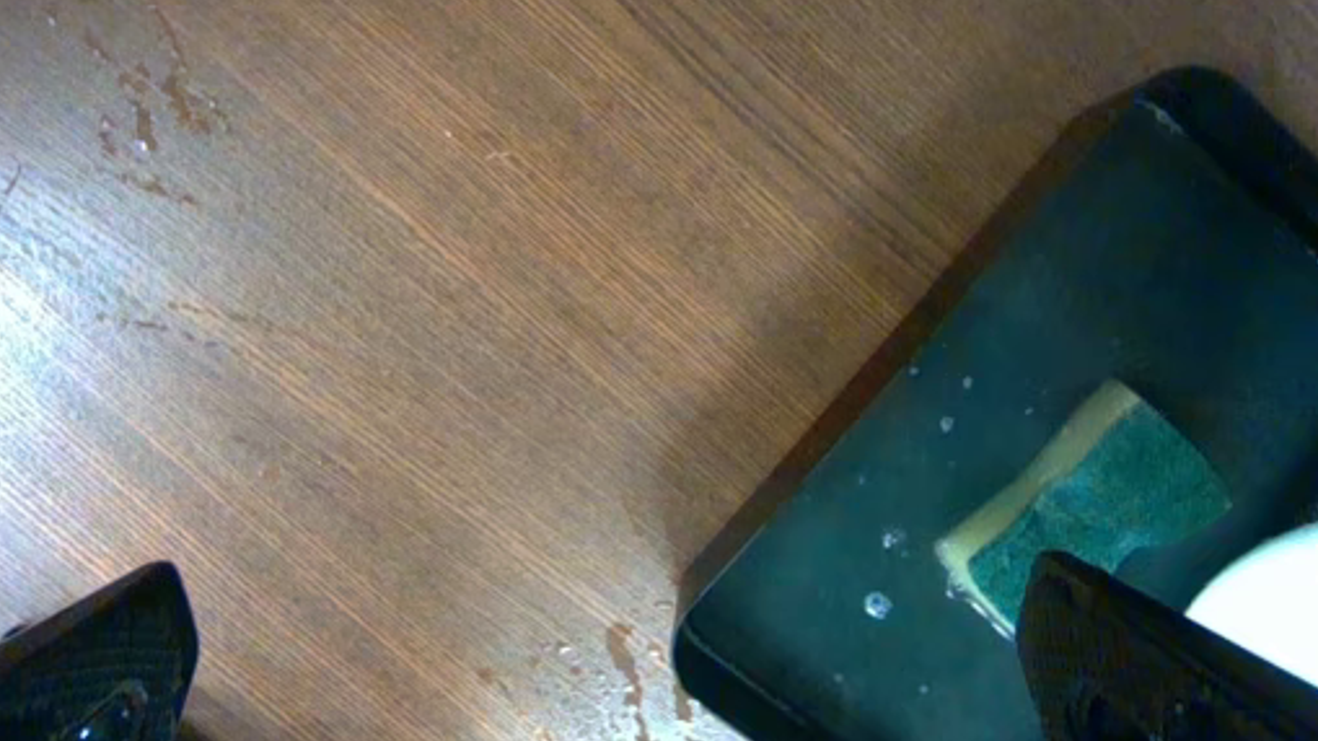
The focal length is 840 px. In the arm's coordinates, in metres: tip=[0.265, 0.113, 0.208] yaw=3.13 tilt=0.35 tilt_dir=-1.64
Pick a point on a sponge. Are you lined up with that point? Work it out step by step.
Sponge: pixel (1119, 488)
Where the gripper would land: (597, 334)
Error right in the image ~ 0.187 m
Error up in the image ~ -0.050 m
Image right, in the arm's axes = (cos(yaw), sin(yaw)) = (cos(3.13), sin(3.13)) = (-1.000, 0.012)
Image up, in the arm's axes = (-sin(yaw), cos(yaw)) = (-0.012, -1.000)
Move = error right * image right + error up * image up = 0.187 * (-1.000, 0.012) + (-0.050) * (-0.012, -1.000) = (-0.186, 0.052) m
Target = tip + move = (0.265, 0.113) + (-0.186, 0.052) = (0.079, 0.165) m
Length of the move = sqrt((-0.186)**2 + 0.052**2) = 0.193 m
Lined up (within 0.02 m)? 0.193 >= 0.02, so no
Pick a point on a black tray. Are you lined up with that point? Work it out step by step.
Black tray: pixel (1184, 268)
Where the gripper would land: (597, 334)
Error right in the image ~ 0.219 m
Error up in the image ~ 0.028 m
Image right, in the arm's axes = (cos(yaw), sin(yaw)) = (cos(3.13), sin(3.13)) = (-1.000, 0.012)
Image up, in the arm's axes = (-sin(yaw), cos(yaw)) = (-0.012, -1.000)
Move = error right * image right + error up * image up = 0.219 * (-1.000, 0.012) + 0.028 * (-0.012, -1.000) = (-0.219, -0.025) m
Target = tip + move = (0.265, 0.113) + (-0.219, -0.025) = (0.046, 0.088) m
Length of the move = sqrt((-0.219)**2 + (-0.025)**2) = 0.220 m
Lined up (within 0.02 m)? 0.220 >= 0.02, so no
